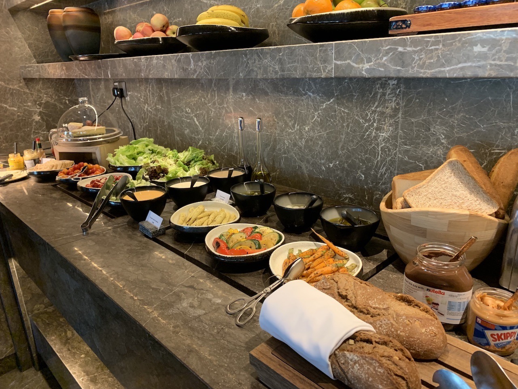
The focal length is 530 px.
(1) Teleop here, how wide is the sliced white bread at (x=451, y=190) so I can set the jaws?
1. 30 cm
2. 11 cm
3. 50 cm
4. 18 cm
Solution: 2
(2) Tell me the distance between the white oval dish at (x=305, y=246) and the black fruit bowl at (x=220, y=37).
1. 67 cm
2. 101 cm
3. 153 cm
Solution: 1
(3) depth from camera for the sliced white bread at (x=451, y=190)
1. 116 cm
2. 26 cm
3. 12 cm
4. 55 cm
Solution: 1
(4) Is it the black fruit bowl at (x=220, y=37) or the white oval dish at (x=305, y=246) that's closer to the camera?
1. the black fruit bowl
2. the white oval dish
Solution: 2
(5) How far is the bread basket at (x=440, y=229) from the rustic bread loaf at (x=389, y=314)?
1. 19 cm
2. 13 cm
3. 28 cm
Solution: 3
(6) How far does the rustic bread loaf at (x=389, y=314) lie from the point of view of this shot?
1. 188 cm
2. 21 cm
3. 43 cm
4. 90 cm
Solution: 4
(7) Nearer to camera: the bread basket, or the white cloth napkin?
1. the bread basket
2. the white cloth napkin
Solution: 2
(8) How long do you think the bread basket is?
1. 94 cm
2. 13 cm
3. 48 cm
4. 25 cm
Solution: 4
